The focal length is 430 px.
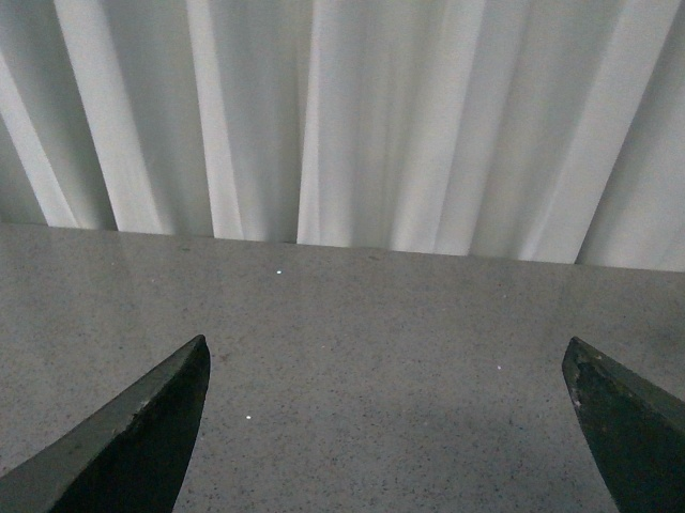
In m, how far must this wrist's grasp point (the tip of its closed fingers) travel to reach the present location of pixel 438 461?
0.316

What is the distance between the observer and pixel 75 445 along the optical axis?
0.065 meters

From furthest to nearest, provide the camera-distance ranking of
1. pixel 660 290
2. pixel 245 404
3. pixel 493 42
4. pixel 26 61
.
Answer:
pixel 660 290 > pixel 26 61 > pixel 493 42 > pixel 245 404

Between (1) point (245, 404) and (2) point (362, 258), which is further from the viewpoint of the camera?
(2) point (362, 258)

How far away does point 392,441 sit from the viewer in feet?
1.257

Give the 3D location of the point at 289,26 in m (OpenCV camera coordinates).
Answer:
(-0.066, -0.296, 0.530)

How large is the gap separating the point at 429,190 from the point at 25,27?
555mm

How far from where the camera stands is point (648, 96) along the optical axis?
53.7 cm

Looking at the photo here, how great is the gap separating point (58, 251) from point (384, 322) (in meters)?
0.500

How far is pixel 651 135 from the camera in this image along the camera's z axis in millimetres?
557

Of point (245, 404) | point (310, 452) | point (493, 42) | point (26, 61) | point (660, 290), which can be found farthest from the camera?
point (660, 290)

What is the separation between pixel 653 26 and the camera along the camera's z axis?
471 mm

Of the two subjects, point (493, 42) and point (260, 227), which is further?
point (260, 227)

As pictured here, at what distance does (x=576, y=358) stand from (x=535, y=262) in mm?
617

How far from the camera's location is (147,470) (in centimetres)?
7.4

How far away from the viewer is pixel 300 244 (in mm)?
681

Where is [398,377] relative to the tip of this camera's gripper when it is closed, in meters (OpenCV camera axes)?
(0.050, 0.099, 0.345)

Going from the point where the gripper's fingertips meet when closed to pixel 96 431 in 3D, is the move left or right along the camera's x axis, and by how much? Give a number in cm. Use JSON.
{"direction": "left", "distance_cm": 4.8}

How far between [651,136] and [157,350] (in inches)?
26.40

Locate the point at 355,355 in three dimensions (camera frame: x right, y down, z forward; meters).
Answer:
(0.015, 0.102, 0.473)

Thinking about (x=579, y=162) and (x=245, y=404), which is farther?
(x=579, y=162)

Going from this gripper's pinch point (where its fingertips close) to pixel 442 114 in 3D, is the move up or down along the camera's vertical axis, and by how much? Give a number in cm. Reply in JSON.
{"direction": "up", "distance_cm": 20.8}

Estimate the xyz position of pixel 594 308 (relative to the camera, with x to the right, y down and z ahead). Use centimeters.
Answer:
(33.6, 6.1, 56.4)

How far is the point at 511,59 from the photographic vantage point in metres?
0.504

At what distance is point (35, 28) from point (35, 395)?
45.3 cm

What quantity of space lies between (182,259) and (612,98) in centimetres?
60.9

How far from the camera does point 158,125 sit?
59.7 centimetres
